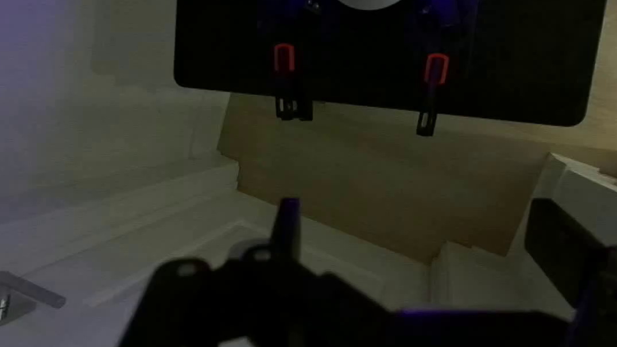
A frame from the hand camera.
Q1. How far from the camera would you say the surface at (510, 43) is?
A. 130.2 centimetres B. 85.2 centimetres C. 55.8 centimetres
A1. C.

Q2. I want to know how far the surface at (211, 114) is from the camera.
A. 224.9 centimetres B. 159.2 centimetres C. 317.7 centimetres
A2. B.

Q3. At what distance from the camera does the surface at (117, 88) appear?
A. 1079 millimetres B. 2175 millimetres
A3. A.

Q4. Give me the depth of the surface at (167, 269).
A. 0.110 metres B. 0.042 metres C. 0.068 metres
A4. A.

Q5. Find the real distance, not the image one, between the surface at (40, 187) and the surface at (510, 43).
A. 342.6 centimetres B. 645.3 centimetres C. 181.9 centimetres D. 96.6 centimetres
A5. D.

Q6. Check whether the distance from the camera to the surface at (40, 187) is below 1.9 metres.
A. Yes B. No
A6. A.

